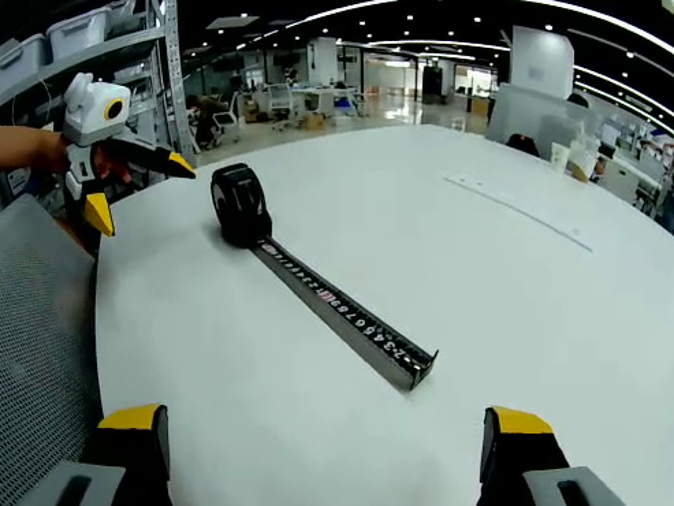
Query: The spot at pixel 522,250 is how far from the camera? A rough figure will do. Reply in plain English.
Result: Depth: 0.31 metres.
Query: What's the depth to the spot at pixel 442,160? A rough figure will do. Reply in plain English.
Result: Approximately 0.60 metres.
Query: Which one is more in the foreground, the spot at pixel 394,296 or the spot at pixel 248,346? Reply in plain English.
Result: Closer: the spot at pixel 248,346
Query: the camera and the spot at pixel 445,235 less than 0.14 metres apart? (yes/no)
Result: no
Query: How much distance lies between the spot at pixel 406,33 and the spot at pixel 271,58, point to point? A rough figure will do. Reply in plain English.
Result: It's about 2.86 metres.
